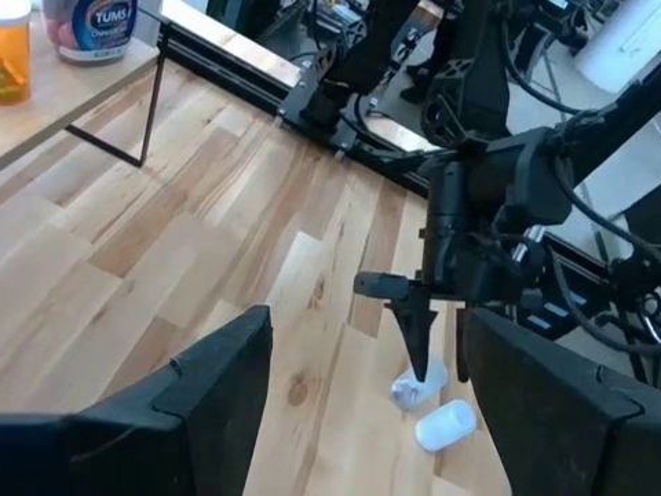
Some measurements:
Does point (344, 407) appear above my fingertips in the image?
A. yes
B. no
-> B
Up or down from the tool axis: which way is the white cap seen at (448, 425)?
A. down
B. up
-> A
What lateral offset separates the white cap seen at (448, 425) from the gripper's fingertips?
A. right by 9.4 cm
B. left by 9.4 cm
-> A
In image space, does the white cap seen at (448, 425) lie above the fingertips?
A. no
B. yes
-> A
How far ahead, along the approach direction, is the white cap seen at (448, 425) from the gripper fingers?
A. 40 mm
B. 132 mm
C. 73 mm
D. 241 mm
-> D
